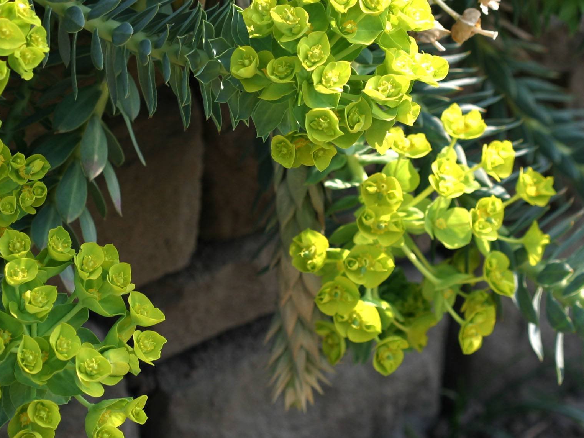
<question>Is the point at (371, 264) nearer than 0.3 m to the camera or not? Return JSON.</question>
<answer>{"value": false}</answer>
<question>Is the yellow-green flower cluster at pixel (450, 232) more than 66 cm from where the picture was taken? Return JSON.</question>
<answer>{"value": false}</answer>
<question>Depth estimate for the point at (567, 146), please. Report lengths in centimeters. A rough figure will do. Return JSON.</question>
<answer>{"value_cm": 68}</answer>
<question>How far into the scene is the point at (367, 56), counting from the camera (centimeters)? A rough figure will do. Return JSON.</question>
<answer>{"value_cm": 46}</answer>
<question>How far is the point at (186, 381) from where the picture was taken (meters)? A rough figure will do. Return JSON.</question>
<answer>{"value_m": 0.68}</answer>
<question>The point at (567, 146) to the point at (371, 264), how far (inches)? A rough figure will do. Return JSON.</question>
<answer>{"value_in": 8}</answer>
